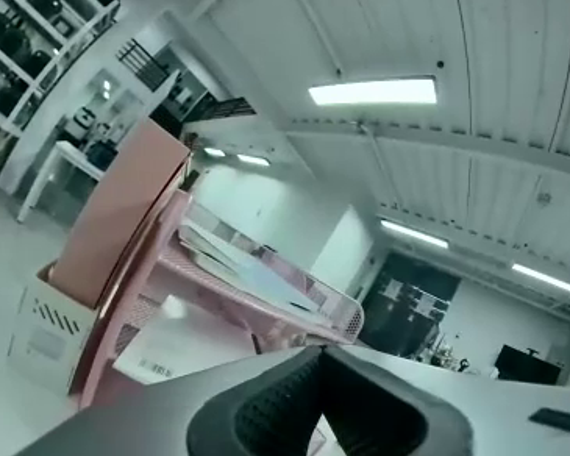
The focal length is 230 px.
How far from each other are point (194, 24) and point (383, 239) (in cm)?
458.0

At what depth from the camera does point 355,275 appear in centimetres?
448.4

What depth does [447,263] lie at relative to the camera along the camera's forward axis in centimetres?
382.4

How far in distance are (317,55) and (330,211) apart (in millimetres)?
2405

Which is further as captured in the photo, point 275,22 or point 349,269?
point 349,269

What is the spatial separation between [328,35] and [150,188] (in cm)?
239.9

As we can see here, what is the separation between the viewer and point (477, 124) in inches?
62.30

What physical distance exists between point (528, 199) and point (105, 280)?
3.189 meters

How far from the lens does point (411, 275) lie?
4222 mm

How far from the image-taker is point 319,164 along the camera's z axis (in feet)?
13.924

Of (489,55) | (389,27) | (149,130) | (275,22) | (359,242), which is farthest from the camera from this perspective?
(359,242)

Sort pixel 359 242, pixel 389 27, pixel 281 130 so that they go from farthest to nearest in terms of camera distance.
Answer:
pixel 359 242
pixel 281 130
pixel 389 27

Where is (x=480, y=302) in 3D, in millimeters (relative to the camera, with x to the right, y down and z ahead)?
(3721, 1462, 3506)

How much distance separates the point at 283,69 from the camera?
2.591 m

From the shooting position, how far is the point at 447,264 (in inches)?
150.10

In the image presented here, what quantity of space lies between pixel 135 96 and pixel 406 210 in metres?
6.200

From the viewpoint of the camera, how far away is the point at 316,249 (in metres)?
3.736

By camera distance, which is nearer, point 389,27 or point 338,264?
point 389,27

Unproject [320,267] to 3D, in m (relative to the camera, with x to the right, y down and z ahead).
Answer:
(0.576, 0.651, 3.757)

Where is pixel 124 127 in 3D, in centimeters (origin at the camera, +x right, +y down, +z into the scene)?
(-326.4, -198.8, 416.7)

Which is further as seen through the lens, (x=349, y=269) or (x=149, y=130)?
(x=349, y=269)

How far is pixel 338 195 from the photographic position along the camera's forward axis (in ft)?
13.028

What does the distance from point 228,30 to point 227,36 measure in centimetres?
13.0
